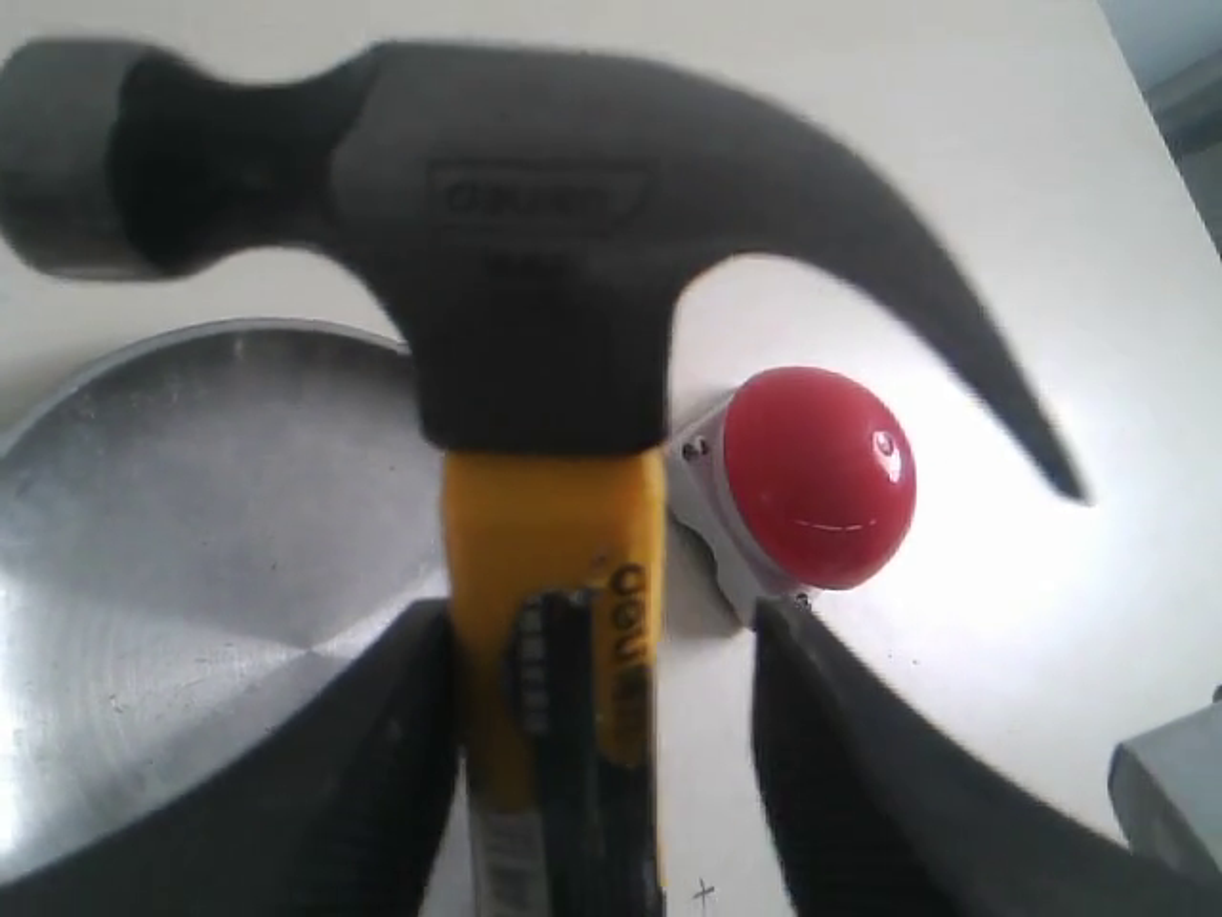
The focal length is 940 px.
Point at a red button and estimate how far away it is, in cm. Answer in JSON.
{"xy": [821, 472], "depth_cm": 34.2}
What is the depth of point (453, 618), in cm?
10.7
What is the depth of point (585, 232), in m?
0.09
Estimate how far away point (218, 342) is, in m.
0.30
